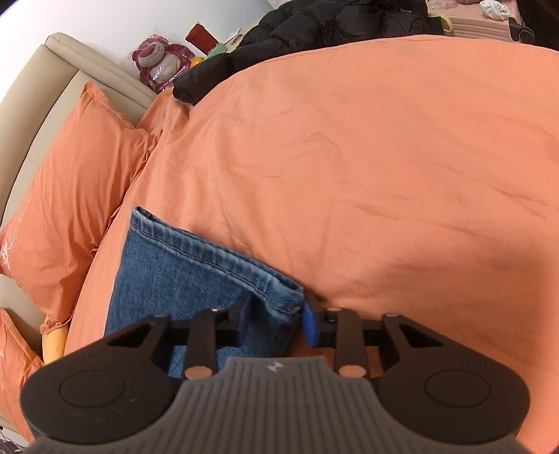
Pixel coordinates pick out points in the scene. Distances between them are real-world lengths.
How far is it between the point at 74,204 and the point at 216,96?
1.424ft

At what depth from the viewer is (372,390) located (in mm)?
49

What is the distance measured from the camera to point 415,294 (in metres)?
0.103

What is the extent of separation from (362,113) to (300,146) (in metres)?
0.054

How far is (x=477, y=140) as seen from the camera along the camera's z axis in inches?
4.16

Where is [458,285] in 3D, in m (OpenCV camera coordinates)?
(0.077, 0.021, 0.091)

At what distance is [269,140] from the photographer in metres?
0.228

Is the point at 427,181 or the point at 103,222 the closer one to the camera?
the point at 427,181

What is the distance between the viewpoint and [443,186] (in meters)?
0.112

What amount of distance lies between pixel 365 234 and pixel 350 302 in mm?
36

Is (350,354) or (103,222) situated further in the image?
(103,222)

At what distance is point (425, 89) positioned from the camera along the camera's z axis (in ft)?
0.463

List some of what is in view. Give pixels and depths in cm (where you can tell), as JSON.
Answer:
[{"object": "plush toy", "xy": [161, 63], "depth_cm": 77.6}, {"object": "black jacket", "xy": [314, 31], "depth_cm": 46.3}, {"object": "beige headboard", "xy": [45, 80]}, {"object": "cover", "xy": [384, 174], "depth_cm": 13.9}]

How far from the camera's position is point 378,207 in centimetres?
13.3

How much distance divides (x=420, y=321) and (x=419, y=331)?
0.028m

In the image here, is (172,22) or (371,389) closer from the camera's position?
(371,389)

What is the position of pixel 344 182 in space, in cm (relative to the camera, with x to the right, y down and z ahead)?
(4.1, -3.3, 15.5)

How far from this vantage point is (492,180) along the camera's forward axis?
0.094 m
